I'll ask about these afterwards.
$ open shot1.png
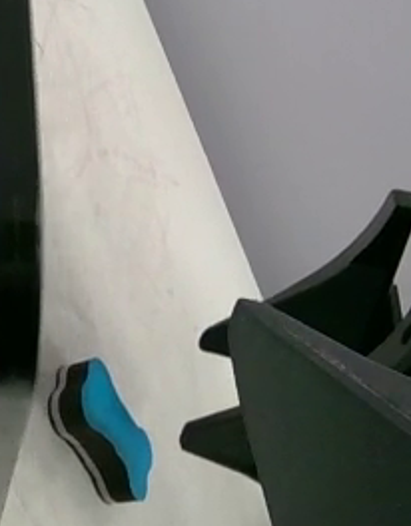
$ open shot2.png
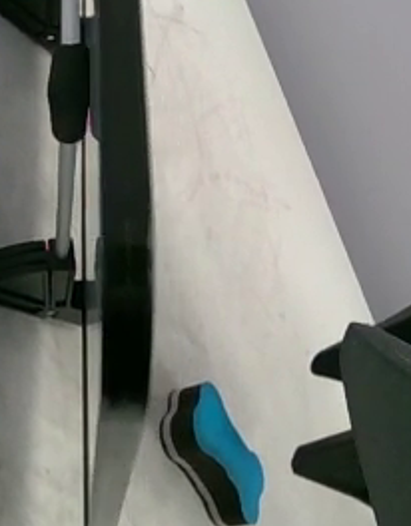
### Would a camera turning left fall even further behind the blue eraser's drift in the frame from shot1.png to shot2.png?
yes

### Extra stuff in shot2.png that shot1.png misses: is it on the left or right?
left

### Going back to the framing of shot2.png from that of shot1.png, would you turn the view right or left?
left

